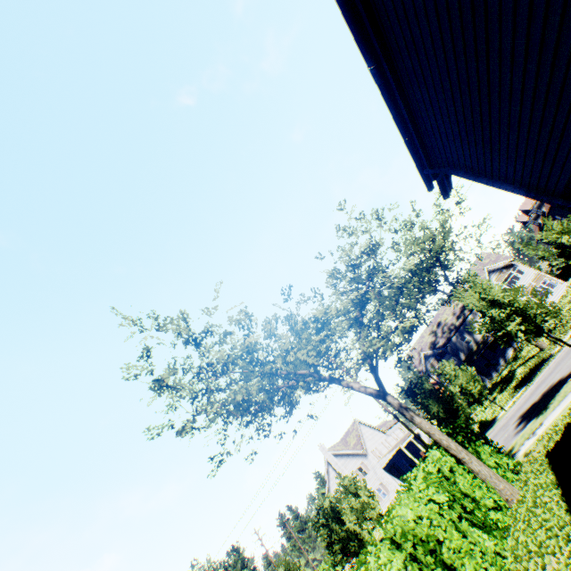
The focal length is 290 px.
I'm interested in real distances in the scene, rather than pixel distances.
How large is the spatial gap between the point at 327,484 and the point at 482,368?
99.3 ft

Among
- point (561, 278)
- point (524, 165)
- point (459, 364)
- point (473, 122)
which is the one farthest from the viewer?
point (561, 278)

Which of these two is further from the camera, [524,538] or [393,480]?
[393,480]

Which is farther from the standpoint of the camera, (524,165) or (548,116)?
(524,165)

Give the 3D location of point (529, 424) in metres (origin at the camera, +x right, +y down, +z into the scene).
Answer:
(14.09, 8.01, 16.48)

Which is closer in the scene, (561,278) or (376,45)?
(376,45)

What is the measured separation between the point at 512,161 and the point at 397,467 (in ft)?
169

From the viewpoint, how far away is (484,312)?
1795cm

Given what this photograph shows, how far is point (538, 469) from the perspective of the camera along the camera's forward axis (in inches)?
371

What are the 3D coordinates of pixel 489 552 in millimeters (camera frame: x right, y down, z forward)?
(4915, 6442, 6883)

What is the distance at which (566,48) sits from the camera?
3.55 m

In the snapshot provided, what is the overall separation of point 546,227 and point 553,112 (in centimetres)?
2686

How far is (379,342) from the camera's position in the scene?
39.9ft

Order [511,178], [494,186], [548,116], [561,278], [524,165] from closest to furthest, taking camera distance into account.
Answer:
1. [548,116]
2. [524,165]
3. [511,178]
4. [494,186]
5. [561,278]

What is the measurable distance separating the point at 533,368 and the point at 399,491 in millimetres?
25955

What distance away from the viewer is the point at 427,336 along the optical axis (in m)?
47.6

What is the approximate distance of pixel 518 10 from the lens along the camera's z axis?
345 centimetres

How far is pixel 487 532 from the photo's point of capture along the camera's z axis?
25.3ft

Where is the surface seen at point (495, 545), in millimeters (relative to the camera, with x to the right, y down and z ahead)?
(5764, 7134, 7832)

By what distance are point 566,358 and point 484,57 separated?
2478 centimetres

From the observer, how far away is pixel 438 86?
17.7ft

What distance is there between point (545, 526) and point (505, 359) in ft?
131

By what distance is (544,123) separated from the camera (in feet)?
15.9
